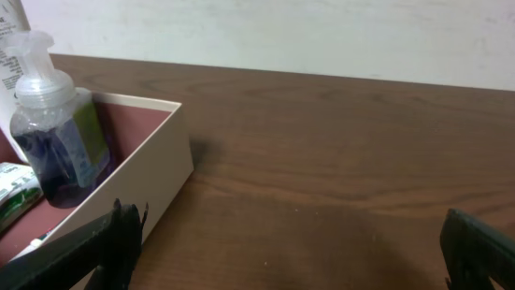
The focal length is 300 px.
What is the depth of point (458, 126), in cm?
46.5
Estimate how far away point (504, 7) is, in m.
0.504
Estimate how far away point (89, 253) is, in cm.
7.2
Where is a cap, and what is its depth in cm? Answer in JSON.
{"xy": [45, 89], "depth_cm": 26.0}
